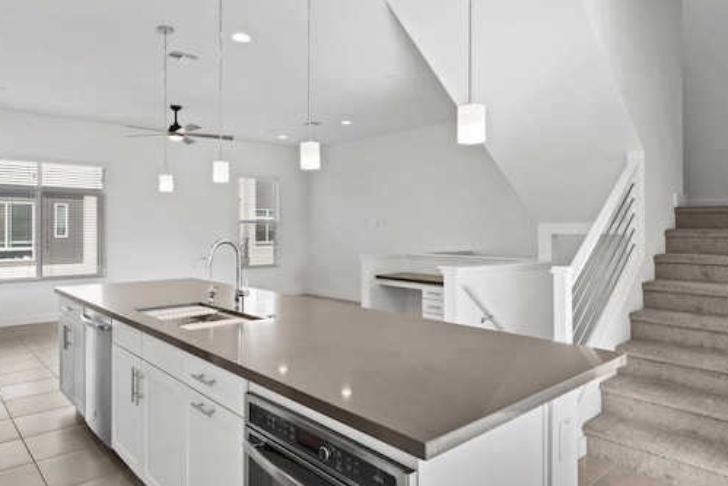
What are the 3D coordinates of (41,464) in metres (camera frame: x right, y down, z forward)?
(-1.86, 1.28, 2.89)

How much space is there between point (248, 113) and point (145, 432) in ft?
17.4

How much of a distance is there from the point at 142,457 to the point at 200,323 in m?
0.68

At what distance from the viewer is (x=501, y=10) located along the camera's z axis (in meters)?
3.55

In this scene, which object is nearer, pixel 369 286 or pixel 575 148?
pixel 575 148

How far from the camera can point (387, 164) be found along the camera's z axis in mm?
8238

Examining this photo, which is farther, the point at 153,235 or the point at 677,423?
the point at 153,235

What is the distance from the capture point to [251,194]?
9134mm

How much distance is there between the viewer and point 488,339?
6.70 feet

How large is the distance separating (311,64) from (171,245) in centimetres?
447

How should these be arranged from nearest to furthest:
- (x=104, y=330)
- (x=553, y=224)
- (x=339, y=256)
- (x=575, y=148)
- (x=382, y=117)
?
(x=104, y=330)
(x=575, y=148)
(x=553, y=224)
(x=382, y=117)
(x=339, y=256)

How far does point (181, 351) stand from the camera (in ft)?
6.76

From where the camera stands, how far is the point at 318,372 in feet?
5.12

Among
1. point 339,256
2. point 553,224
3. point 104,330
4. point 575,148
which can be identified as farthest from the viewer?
point 339,256

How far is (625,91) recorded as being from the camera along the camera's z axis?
148 inches

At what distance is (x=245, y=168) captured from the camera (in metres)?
8.94

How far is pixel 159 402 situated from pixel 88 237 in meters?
5.96

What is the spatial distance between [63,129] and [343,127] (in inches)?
159

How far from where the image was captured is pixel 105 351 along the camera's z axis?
285 centimetres

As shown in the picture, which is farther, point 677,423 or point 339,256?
point 339,256

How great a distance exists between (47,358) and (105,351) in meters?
2.96

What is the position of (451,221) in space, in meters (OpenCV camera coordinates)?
(1.27, -0.32, 7.35)

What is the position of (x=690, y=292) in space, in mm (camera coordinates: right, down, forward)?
(2384, 359, 3735)
